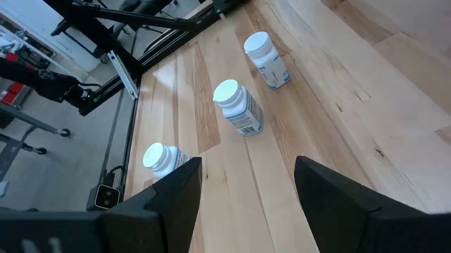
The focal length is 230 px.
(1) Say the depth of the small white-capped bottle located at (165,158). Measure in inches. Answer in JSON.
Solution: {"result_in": 12.8}
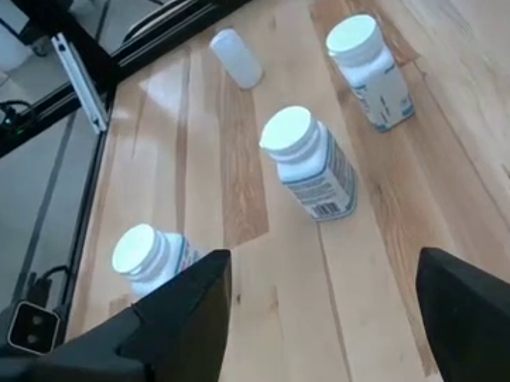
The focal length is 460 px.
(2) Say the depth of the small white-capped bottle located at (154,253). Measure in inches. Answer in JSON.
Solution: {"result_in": 12.7}
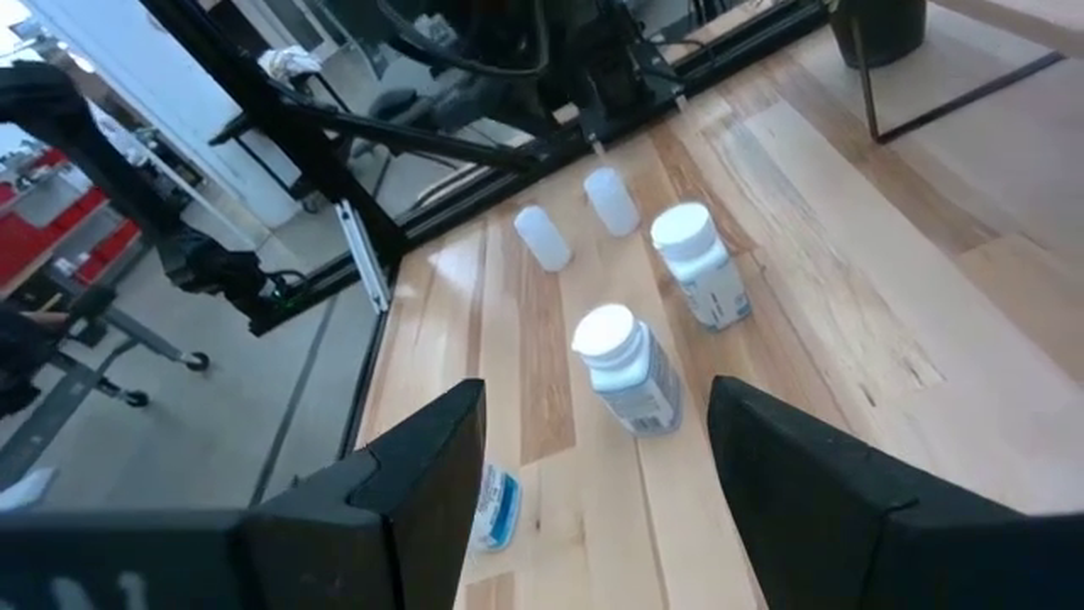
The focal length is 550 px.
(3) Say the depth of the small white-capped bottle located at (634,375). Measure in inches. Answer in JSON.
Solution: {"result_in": 12.9}
